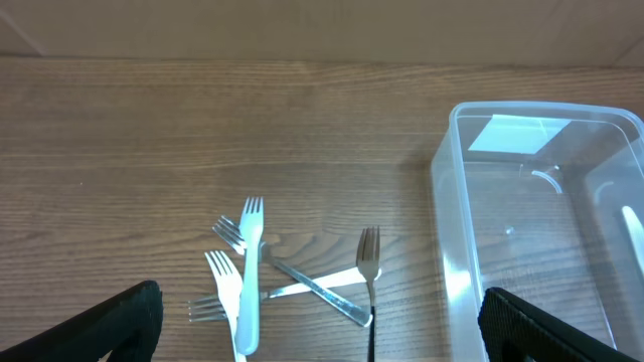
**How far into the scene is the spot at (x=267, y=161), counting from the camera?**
approximately 399 mm

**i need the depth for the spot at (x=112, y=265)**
approximately 343 mm

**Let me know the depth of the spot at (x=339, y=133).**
approximately 419 mm

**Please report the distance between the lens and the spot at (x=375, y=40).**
approximately 436 mm

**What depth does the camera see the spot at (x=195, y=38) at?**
approximately 435 mm

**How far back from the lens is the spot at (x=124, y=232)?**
approximately 358 mm

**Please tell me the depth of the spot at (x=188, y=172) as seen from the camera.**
approximately 391 mm

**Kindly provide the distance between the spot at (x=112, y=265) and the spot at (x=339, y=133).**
approximately 297 mm

